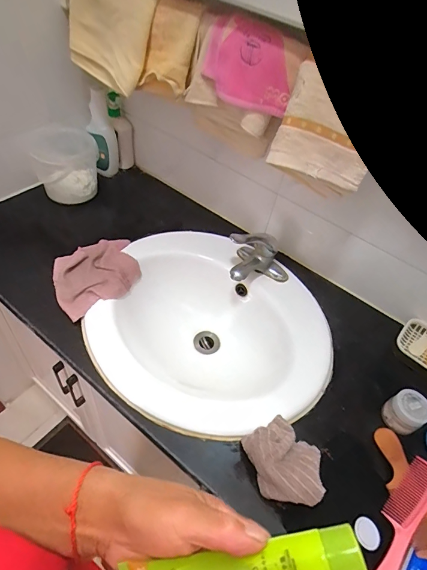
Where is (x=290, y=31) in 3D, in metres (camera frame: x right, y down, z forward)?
(0.109, -0.357, 0.500)

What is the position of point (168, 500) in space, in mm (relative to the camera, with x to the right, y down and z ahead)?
(-29, 141, 232)

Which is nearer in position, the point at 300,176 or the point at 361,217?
the point at 300,176

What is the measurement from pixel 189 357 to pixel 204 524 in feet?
1.965

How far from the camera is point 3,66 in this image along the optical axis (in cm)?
72.0

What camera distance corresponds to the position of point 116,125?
0.930 meters

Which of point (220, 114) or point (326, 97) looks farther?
point (220, 114)

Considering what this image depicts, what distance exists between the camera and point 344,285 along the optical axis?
2.652ft

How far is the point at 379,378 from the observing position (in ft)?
2.187

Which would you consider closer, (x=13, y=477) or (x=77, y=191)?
(x=13, y=477)

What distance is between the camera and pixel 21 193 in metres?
0.877

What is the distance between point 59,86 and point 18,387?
1036 mm

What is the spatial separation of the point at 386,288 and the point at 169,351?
501 mm

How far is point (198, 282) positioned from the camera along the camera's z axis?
2.696 ft

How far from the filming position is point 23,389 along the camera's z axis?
4.368ft

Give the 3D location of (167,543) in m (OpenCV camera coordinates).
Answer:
(-0.028, 0.160, 0.220)

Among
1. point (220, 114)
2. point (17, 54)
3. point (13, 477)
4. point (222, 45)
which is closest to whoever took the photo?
point (13, 477)

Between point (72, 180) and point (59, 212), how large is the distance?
0.108 meters

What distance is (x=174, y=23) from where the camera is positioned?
59.8cm

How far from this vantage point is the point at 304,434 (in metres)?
0.584

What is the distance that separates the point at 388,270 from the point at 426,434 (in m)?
0.320

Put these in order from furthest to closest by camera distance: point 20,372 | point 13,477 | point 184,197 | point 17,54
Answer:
point 20,372 → point 184,197 → point 17,54 → point 13,477

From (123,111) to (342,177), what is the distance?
629mm
